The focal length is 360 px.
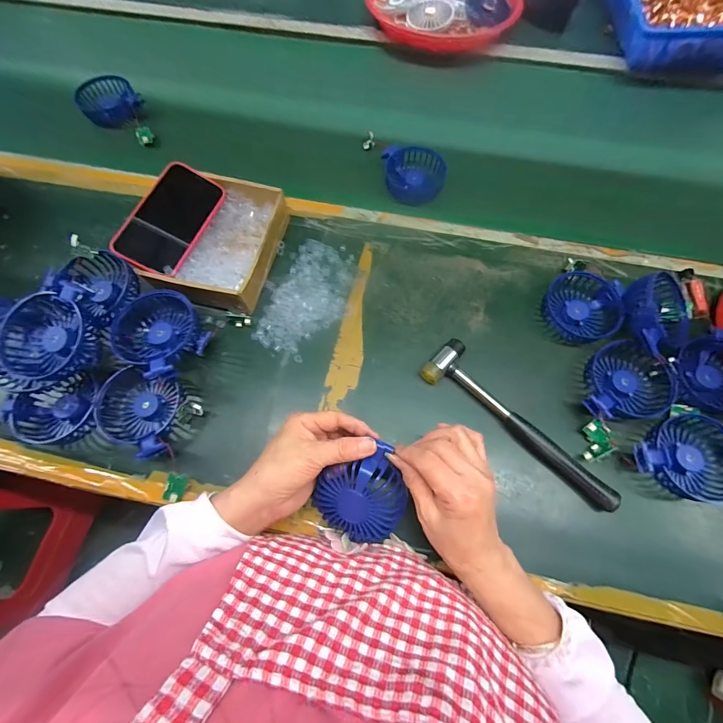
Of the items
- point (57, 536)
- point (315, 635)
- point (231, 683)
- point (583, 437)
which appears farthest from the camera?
point (57, 536)

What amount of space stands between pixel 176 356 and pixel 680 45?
0.92m

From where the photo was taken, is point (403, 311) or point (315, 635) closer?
point (315, 635)

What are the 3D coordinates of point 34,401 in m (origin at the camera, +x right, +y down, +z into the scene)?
(-0.382, 0.046, 0.415)

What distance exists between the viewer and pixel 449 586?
291 millimetres

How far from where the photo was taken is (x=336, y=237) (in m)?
0.51

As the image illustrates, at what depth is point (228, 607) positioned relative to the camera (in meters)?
0.23

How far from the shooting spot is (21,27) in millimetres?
731

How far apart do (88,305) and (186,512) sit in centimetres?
26.7

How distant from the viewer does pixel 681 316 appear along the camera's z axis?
17.16 inches

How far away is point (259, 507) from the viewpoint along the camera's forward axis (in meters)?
0.31

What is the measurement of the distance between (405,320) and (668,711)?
1129 millimetres

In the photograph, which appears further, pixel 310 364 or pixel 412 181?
pixel 412 181

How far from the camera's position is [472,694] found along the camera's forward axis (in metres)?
0.21

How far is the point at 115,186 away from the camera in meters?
0.54

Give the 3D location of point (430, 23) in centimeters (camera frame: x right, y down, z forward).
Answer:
(12.8, -62.8, 65.9)

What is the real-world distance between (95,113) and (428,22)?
60.8 centimetres

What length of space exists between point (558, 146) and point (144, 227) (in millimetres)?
915

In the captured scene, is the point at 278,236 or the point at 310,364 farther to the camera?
the point at 278,236

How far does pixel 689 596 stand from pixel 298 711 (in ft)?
1.34

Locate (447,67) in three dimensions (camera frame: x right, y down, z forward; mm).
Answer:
(175, -601, 726)

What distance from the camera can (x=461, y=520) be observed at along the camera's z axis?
10.80 inches

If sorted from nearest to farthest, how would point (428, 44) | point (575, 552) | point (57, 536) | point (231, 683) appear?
point (231, 683)
point (575, 552)
point (428, 44)
point (57, 536)
